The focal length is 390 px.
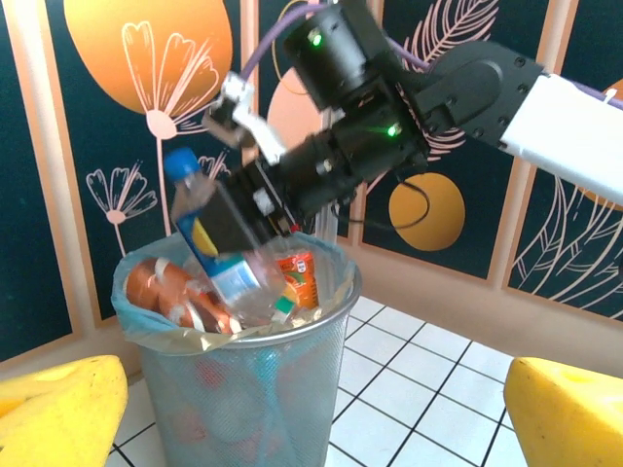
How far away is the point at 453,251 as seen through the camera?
844 mm

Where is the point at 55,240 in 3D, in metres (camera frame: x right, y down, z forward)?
(-0.352, 0.007, 0.529)

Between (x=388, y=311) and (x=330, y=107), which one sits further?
(x=388, y=311)

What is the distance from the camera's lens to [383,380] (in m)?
0.671

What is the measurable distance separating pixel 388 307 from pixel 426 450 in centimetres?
38.5

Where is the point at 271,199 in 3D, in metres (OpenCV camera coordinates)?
(-0.029, -0.027, 0.292)

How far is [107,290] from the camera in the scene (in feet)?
1.989

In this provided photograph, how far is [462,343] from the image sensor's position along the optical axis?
78.1 centimetres

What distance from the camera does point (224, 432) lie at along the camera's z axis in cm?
36.1

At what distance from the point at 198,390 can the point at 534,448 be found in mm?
311

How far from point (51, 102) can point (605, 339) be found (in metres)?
0.967

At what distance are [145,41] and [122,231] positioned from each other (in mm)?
285

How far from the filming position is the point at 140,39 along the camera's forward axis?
21.55 inches

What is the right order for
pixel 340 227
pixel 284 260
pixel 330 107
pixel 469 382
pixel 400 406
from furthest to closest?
1. pixel 340 227
2. pixel 469 382
3. pixel 400 406
4. pixel 284 260
5. pixel 330 107

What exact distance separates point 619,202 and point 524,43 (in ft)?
1.690

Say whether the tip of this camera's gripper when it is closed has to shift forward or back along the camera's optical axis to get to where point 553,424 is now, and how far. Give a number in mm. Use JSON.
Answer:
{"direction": "back", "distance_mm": 17}

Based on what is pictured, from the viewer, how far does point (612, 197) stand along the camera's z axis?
27.7 centimetres

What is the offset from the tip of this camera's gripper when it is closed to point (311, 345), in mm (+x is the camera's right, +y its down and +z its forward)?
(1, 66, 256)

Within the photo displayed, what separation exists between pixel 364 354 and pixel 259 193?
0.535m

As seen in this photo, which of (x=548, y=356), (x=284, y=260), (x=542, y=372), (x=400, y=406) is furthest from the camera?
(x=548, y=356)

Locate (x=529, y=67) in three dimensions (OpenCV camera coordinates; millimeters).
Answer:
(146, -112, 254)

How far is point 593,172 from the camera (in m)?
0.268

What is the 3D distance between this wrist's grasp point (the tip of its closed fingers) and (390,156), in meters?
0.224

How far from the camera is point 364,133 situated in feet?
0.934

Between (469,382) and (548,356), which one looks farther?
(548,356)

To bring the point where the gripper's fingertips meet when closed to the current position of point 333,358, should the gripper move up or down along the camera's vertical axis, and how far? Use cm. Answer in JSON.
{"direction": "down", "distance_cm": 9.5}

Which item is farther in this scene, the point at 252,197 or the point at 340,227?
the point at 340,227
